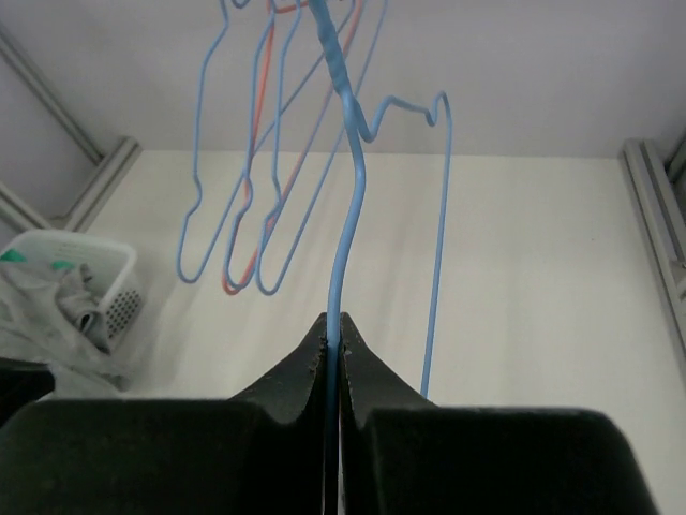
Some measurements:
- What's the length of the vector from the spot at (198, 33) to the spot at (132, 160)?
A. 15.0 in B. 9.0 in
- A
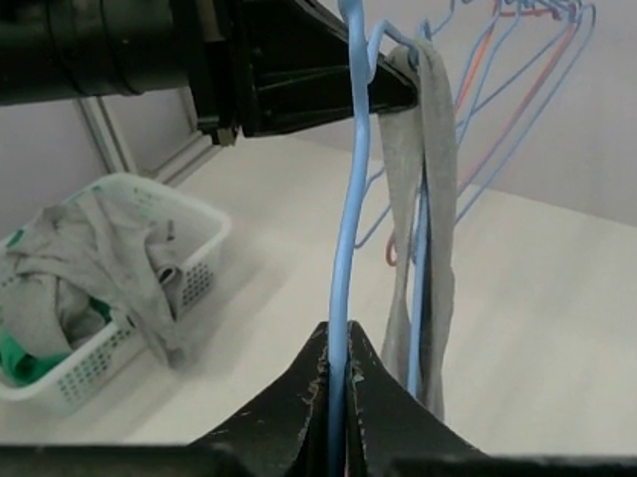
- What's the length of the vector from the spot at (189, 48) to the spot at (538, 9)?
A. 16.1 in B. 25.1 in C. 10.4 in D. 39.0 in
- B
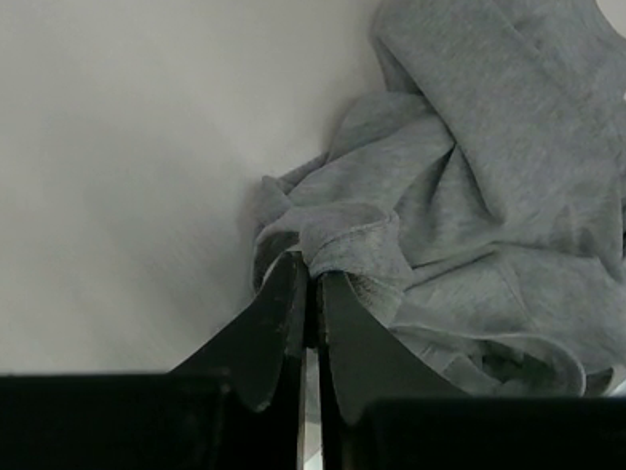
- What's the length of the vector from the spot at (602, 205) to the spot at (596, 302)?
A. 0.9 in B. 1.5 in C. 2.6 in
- C
